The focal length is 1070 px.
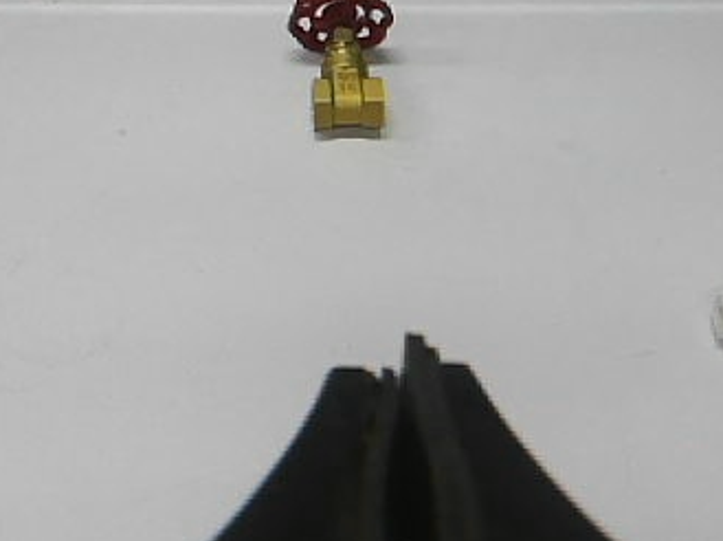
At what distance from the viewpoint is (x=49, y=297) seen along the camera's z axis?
441mm

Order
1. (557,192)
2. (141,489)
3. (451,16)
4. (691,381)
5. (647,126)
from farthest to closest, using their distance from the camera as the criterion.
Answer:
(451,16) → (647,126) → (557,192) → (691,381) → (141,489)

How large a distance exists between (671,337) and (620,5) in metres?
0.236

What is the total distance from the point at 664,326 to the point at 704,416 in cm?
4.4

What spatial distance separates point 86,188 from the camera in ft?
1.590

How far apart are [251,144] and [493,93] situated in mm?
127

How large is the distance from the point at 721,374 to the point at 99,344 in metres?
0.243

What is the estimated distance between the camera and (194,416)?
40.5 cm

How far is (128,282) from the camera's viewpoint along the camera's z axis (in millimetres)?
448

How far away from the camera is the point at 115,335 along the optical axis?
430 mm

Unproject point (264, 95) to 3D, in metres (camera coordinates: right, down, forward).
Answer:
(-0.048, -0.087, 0.533)

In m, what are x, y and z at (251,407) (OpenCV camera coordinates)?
(-0.041, 0.051, 0.409)

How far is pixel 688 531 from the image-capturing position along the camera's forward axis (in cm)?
38.0

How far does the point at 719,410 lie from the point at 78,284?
0.259 m

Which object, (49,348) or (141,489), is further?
(49,348)

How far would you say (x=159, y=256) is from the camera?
1.503 feet

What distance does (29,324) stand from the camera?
43.1 centimetres

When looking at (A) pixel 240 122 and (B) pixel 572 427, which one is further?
(A) pixel 240 122

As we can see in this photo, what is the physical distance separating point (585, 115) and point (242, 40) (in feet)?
0.599

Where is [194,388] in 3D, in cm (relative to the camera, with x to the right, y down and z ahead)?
(-6.3, 4.4, 41.4)

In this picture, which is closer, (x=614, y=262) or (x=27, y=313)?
(x=27, y=313)

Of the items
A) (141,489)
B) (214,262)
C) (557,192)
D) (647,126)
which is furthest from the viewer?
(647,126)

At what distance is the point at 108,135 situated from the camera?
50.9 centimetres
